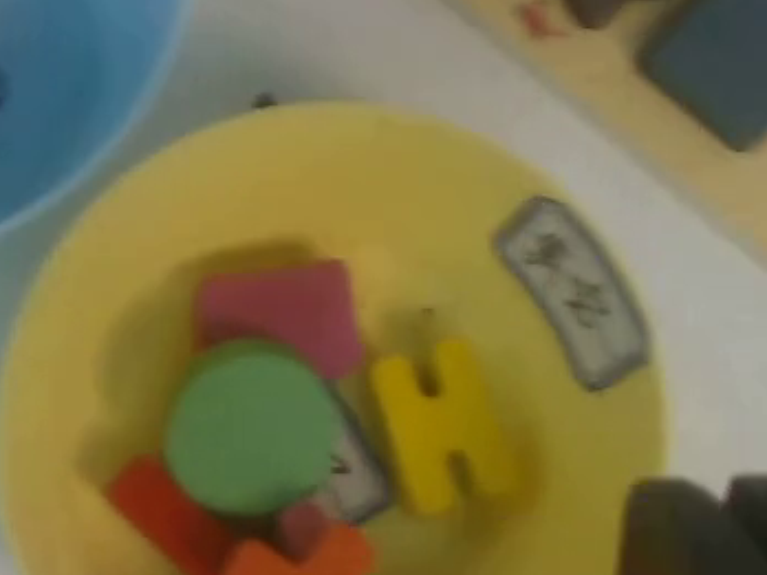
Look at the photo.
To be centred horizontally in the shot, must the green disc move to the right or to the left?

right

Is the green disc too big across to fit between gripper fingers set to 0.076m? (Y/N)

N

